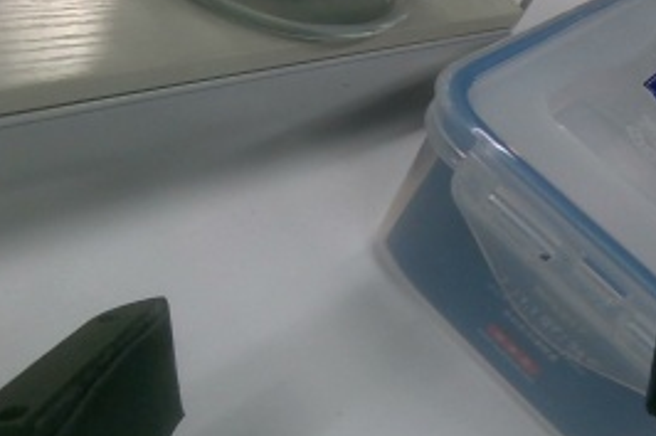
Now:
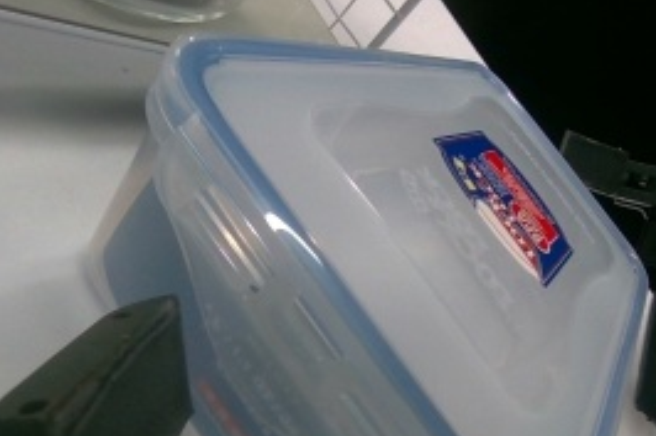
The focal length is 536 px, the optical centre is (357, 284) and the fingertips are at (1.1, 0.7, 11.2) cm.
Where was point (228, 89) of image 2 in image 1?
[485, 103]
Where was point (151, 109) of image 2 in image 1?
[434, 137]
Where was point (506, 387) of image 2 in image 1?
out of view
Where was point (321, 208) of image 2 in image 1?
[580, 183]
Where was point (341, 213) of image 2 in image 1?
[594, 183]
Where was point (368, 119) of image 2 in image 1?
[585, 84]
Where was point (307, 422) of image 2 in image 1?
[594, 345]
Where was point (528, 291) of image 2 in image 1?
out of view
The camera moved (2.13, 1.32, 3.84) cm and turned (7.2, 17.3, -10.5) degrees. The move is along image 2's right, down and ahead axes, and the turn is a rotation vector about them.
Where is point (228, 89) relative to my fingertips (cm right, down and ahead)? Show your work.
Same point in image 1: (485, 103)
Lens distortion: small
With the camera's turn undone = (485, 103) rotated by (-7.2, -17.3, 10.5) degrees = (343, 190)
Shift in x = 343 - 228 = 115 px
Pixels from centre = 343 - 357 = -14 px
Depth = (focal length * move right - pixels from centre * move ahead) / shift = (536 * 2.13 - (-14) * 3.84) / 115 = (1141.68 - (-53.76)) / 115 = 1195.44 / 115 = 10.4 cm
Right of the camera = (x - centre x) * depth / focal length = (228 - 357) * 10.4 / 536 = -2.5 cm
Down from the camera = (y - centre y) * depth / focal length = (89 - 284) * 10.4 / 536 = -3.8 cm
From the fingertips = (right, down, depth) - fingertips = (-2.5, -3.8, 10.4) - (1.1, 0.7, 11.2) = (-3.6, -4.5, -0.8) cm
Between the fingers? no
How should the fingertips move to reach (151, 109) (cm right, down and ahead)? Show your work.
Same point in image 1: (434, 137)
Lens distortion: small
With the camera's turn undone = (434, 137) rotated by (-7.2, -17.3, 10.5) degrees = (291, 209)
Shift in x = 291 - 151 = 140 px
Pixels from centre = 291 - 357 = -66 px
Depth = (focal length * move right - pixels from centre * move ahead) / shift = (536 * 2.13 - (-66) * 3.84) / 140 = (1141.68 - (-253.44)) / 140 = 1395.12 / 140 = 10.0 cm
Right of the camera = (x - centre x) * depth / focal length = (151 - 357) * 10.0 / 536 = -3.8 cm
Down from the camera = (y - centre y) * depth / focal length = (109 - 284) * 10.0 / 536 = -3.3 cm
From the fingertips = (right, down, depth) - fingertips = (-3.8, -3.3, 10.0) - (1.1, 0.7, 11.2) = (-4.9, -4.0, -1.2) cm
Between the fingers? no
